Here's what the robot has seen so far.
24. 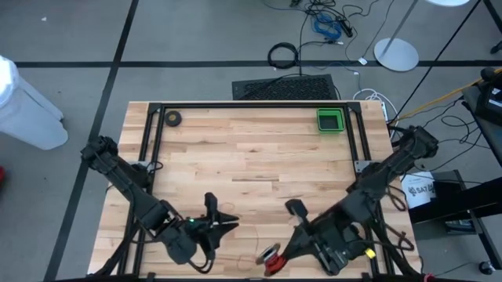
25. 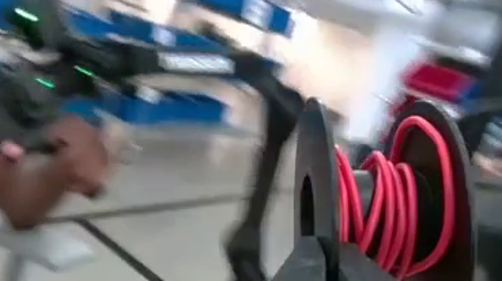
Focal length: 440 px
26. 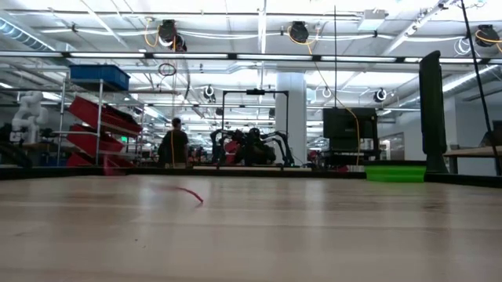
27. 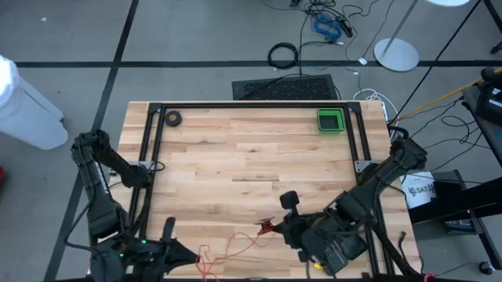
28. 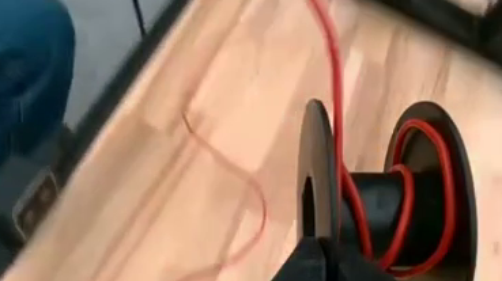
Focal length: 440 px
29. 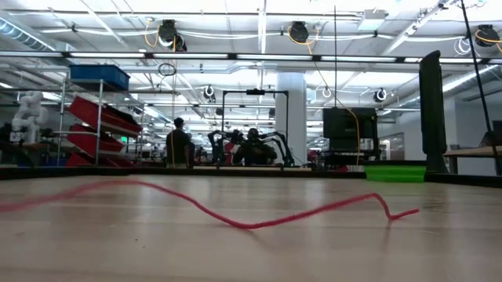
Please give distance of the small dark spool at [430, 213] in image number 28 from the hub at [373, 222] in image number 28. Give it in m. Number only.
0.02
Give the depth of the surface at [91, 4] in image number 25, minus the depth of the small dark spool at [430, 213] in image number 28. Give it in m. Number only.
3.38
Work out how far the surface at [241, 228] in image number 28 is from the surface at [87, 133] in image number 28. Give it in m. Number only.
0.15
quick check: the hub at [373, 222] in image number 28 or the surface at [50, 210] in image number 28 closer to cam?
hub at [373, 222] in image number 28
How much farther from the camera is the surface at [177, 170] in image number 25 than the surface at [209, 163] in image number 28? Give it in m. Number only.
3.43
